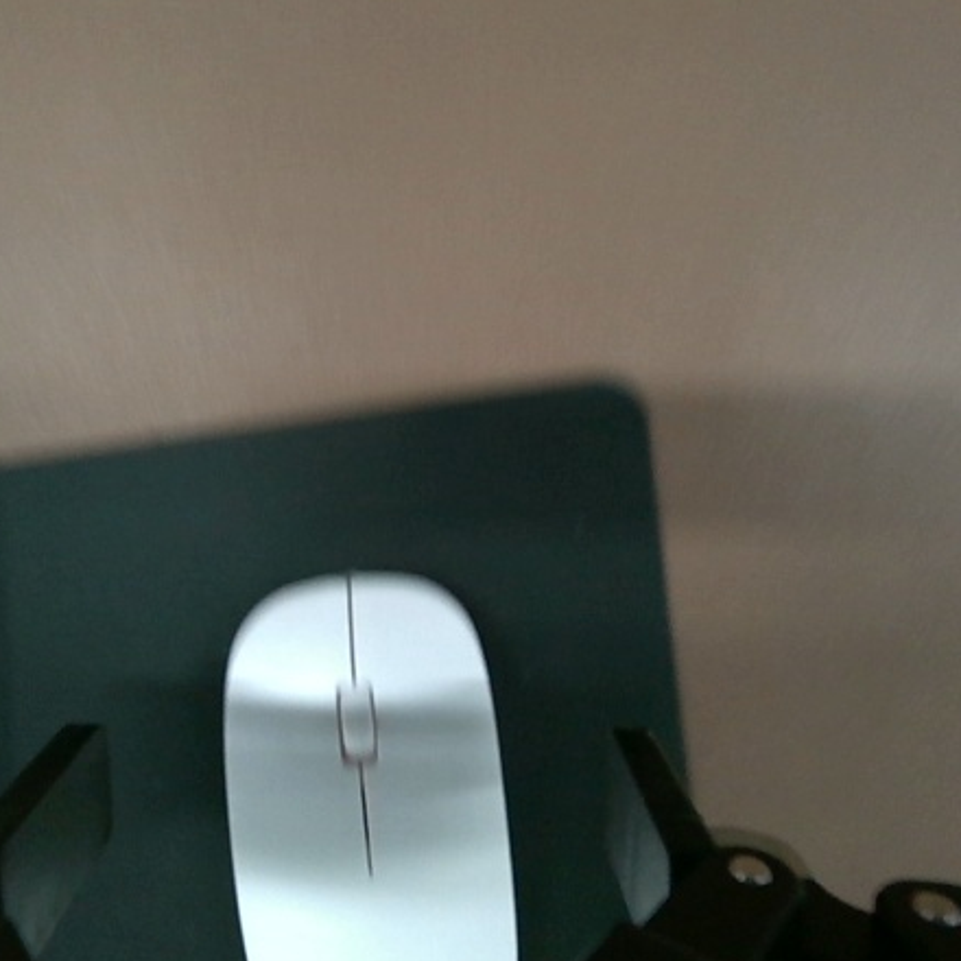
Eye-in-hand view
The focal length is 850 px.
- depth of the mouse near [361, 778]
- about 17.3 cm
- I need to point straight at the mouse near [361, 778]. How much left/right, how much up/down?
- 0.0 cm to the right, then 0.4 cm down
